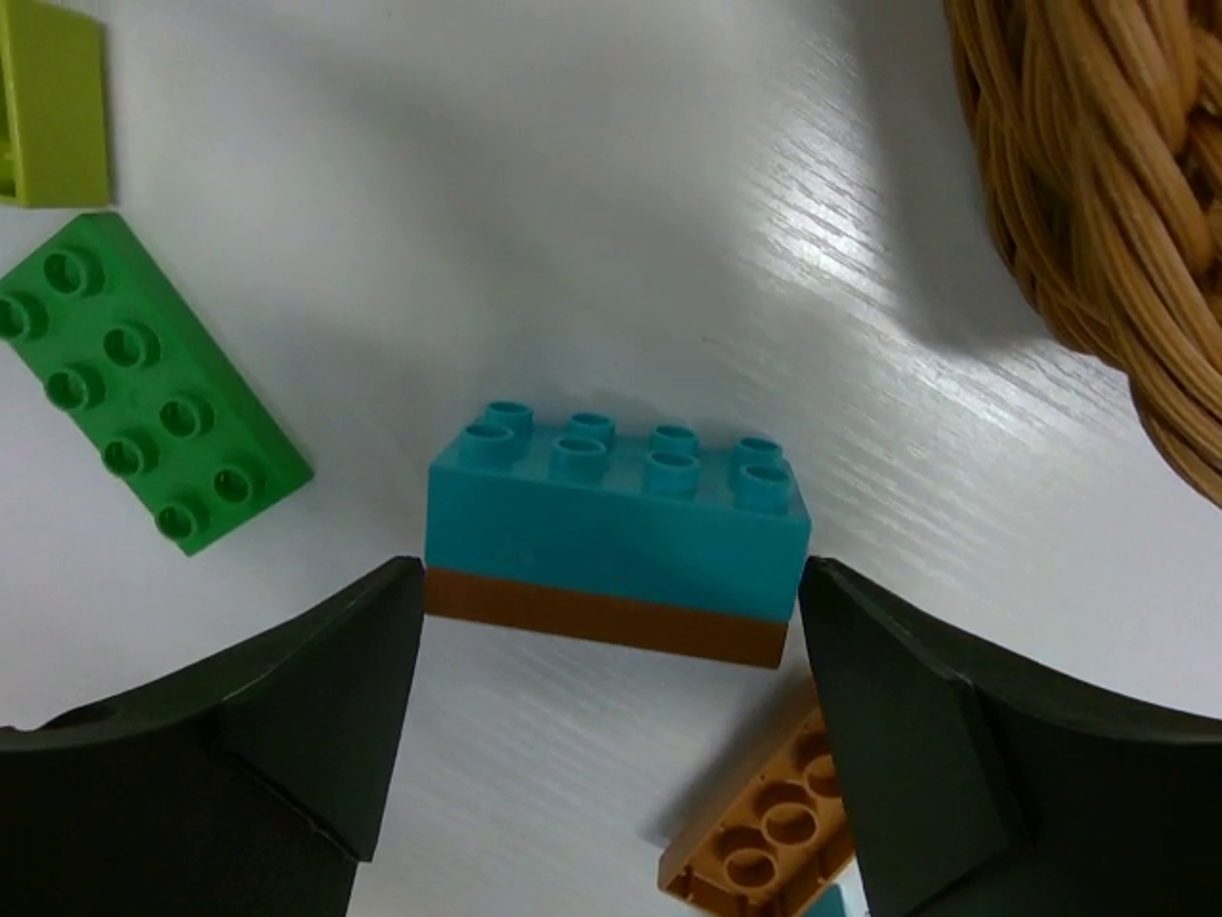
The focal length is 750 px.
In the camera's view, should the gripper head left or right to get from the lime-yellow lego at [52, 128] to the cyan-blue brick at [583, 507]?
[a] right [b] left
a
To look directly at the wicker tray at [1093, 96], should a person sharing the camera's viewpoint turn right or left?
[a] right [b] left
a
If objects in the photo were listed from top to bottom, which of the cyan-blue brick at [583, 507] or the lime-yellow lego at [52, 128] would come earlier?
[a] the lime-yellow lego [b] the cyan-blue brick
a
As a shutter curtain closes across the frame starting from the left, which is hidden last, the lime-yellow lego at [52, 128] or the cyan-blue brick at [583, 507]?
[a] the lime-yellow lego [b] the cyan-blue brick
b
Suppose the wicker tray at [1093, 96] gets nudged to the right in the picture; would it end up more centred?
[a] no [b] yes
a
